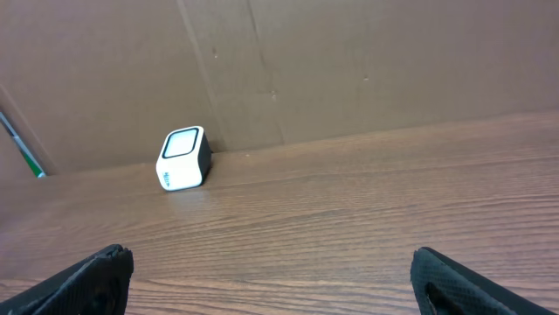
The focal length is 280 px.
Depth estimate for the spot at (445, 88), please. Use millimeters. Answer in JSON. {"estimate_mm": 544}
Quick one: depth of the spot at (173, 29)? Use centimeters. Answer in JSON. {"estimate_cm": 59.4}
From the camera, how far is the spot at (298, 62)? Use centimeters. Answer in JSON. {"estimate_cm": 57.5}
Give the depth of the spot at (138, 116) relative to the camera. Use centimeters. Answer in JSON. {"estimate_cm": 72.4}
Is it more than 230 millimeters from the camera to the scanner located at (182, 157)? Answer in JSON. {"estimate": true}
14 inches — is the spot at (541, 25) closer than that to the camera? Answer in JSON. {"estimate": false}
